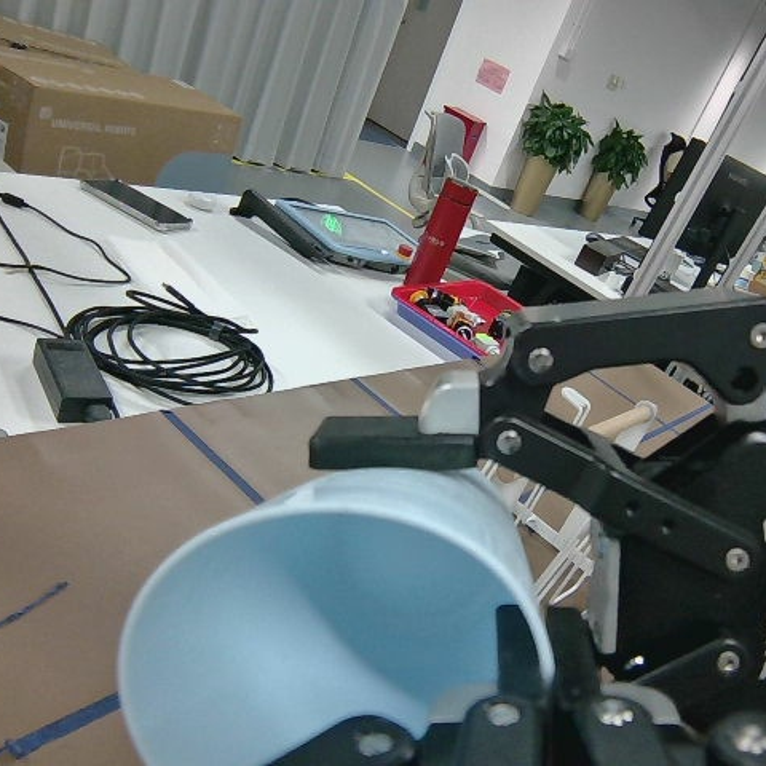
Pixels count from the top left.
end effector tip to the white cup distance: 0.063m.
